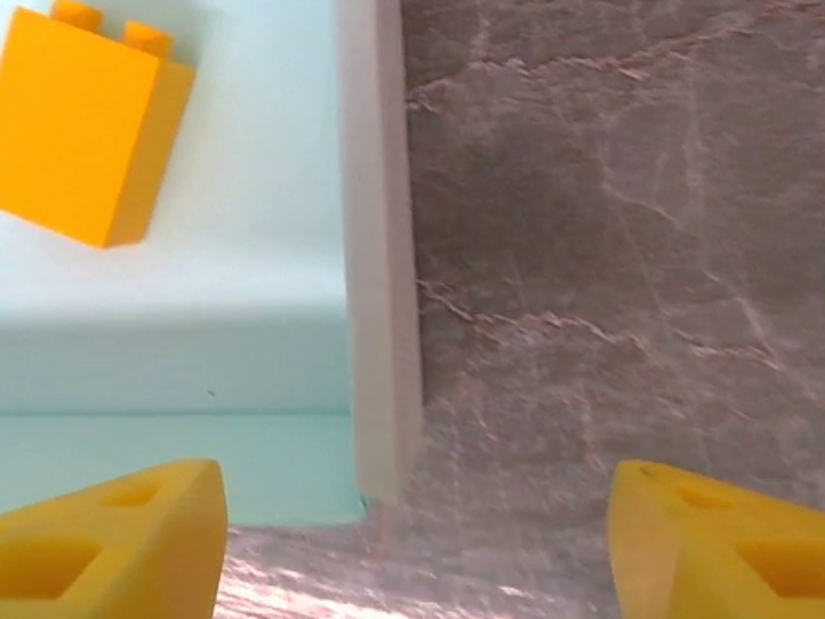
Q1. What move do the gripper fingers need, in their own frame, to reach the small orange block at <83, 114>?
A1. 6.3cm to the left, 3.2cm up and 6.1cm forward.

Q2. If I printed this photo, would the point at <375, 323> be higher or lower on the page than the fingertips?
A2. Higher.

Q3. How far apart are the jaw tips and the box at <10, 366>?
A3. About 11.2cm.

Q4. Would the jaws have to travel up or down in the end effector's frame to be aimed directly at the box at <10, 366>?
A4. Down.

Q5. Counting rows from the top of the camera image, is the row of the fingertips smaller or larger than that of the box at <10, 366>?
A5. Larger.

